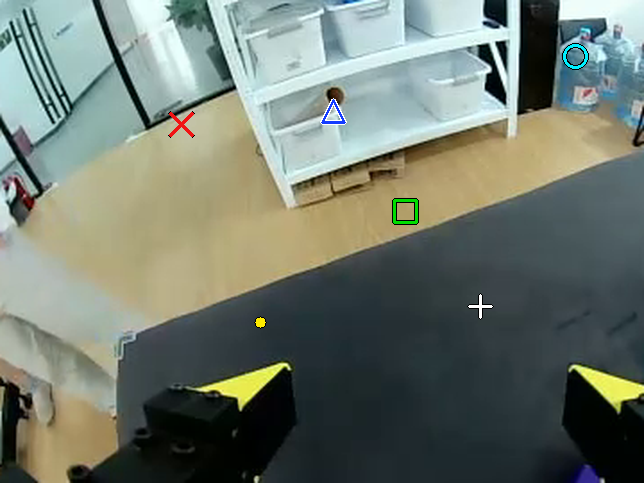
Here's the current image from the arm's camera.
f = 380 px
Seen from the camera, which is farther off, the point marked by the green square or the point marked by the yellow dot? the point marked by the green square
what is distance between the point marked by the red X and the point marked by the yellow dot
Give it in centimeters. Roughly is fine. 278 centimeters
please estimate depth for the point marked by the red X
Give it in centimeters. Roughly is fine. 278 centimeters
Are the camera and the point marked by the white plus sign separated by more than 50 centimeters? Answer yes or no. no
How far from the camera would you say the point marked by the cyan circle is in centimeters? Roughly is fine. 143 centimeters
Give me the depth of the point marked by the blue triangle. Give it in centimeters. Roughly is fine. 141 centimeters
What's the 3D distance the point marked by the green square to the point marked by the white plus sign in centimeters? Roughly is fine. 117 centimeters
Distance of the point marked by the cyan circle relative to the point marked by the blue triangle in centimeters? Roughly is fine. 129 centimeters
